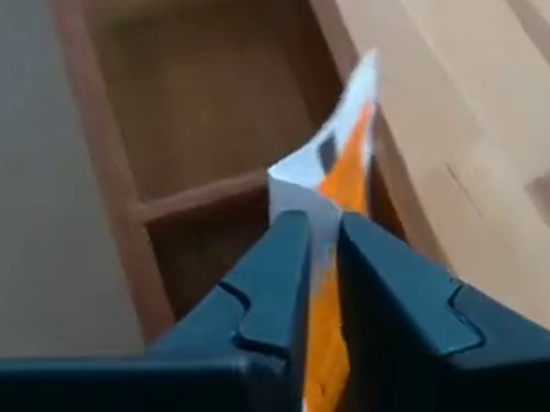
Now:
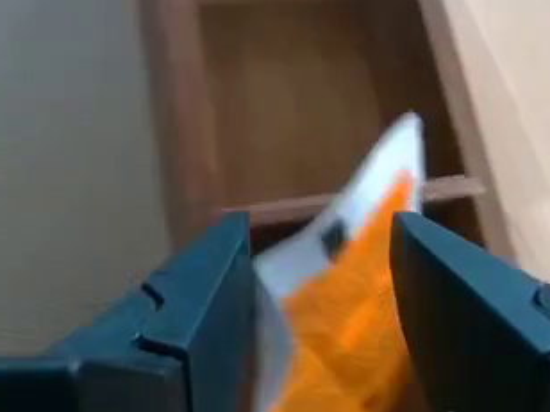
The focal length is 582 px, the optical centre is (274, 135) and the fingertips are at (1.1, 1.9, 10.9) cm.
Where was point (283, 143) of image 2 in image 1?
[207, 133]
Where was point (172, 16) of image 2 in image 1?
[66, 43]
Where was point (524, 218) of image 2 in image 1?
[457, 163]
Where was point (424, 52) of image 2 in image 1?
[315, 31]
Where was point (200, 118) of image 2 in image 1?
[102, 128]
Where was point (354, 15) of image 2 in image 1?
[260, 3]
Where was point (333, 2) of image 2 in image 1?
out of view
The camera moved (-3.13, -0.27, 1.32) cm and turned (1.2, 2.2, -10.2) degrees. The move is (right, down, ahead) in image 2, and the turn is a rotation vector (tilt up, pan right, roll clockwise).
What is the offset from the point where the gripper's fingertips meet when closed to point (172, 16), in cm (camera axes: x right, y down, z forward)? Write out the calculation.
Match in image 1: (66, 43)
Lens distortion: small
With the camera's turn undone = (66, 43) rotated by (-1.2, -2.2, 10.2) degrees = (60, 17)
Shift in x = 60 - 172 = -112 px
Pixels from centre = 60 - 274 = -214 px
Depth = (focal length * move right - pixels from centre * move ahead) / shift = (582 * (-3.13) - (-214) * 1.32) / (-112) = (-1821.66 - (-282.48)) / (-112) = -1539.18 / (-112) = 13.7 cm
Right of the camera = (x - centre x) * depth / focal length = (172 - 274) * 13.7 / 582 = -2.4 cm
Down from the camera = (y - centre y) * depth / focal length = (16 - 135) * 13.7 / 582 = -2.8 cm
Offset = (right, down, depth) - fingertips = (-2.4, -2.8, 13.7) - (1.1, 1.9, 10.9) = (-3.5, -4.7, 2.8) cm
Is that point where the fingertips would close? no
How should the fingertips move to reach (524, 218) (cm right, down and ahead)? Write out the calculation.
Match in image 1: (457, 163)
Lens distortion: small
With the camera's turn undone = (457, 163) rotated by (-1.2, -2.2, 10.2) degrees = (424, 205)
Shift in x = 424 - 524 = -100 px
Pixels from centre = 424 - 274 = 150 px
Depth = (focal length * move right - pixels from centre * move ahead) / shift = (582 * (-3.13) - 150 * 1.32) / (-100) = (-1821.66 - 198) / (-100) = -2019.66 / (-100) = 20.2 cm
Right of the camera = (x - centre x) * depth / focal length = (524 - 274) * 20.2 / 582 = 8.7 cm
Down from the camera = (y - centre y) * depth / focal length = (218 - 135) * 20.2 / 582 = 2.9 cm
Offset = (right, down, depth) - fingertips = (8.7, 2.9, 20.2) - (1.1, 1.9, 10.9) = (7.6, 1.0, 9.3) cm
Is that point where the fingertips would close? no
